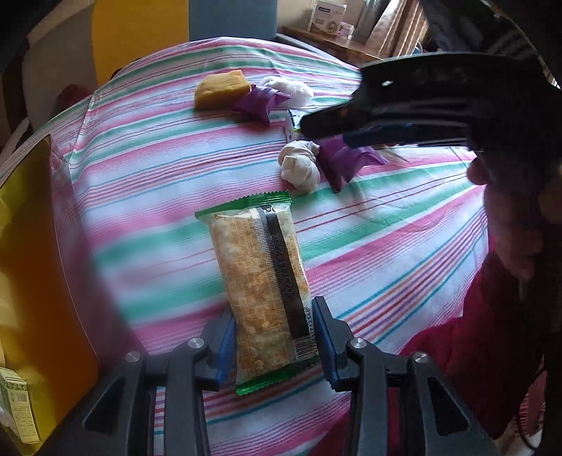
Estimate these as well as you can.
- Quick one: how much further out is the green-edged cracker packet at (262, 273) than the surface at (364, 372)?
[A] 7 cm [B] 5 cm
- [B] 5 cm
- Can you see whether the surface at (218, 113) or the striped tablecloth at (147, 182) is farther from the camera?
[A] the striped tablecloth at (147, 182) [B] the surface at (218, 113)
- [B] the surface at (218, 113)
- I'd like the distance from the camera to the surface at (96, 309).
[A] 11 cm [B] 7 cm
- [A] 11 cm
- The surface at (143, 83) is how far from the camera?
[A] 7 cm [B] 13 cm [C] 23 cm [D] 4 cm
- [C] 23 cm
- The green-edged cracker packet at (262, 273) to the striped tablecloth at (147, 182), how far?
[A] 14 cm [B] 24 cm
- [A] 14 cm
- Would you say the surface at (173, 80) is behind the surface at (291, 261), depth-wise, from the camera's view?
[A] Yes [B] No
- [A] Yes
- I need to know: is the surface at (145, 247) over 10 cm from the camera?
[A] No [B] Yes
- [B] Yes
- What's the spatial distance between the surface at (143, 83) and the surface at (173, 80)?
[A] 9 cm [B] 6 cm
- [B] 6 cm
